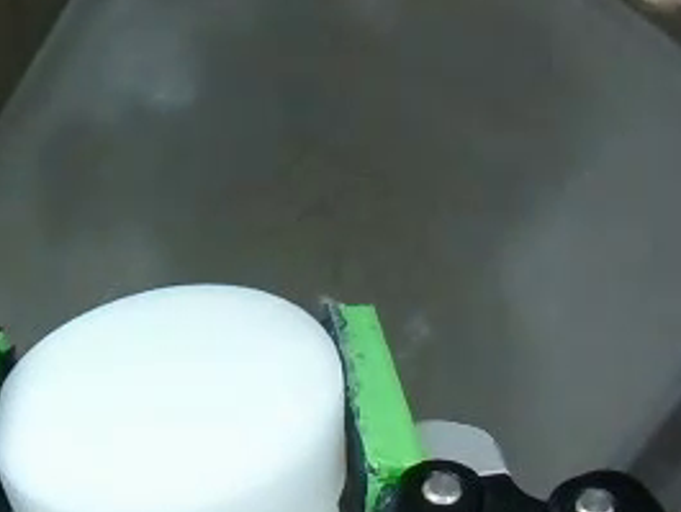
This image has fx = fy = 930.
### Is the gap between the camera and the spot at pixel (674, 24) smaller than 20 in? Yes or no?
yes

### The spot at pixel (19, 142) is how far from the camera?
29.5 cm

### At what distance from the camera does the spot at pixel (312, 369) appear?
13.7 cm

